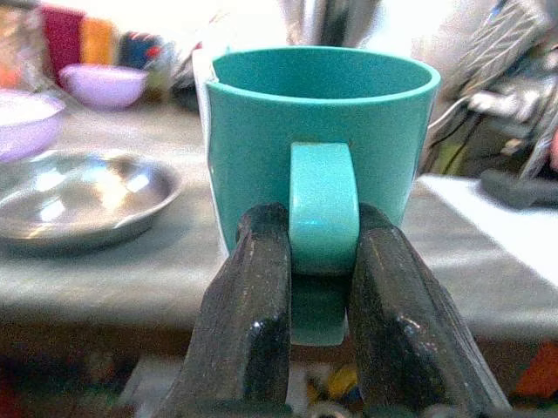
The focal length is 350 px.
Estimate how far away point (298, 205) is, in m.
0.074
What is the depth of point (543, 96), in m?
0.607
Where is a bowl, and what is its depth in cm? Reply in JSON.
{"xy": [20, 139], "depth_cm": 30.2}
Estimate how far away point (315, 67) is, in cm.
14.9
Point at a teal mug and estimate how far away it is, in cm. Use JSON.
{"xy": [316, 128], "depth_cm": 8.6}
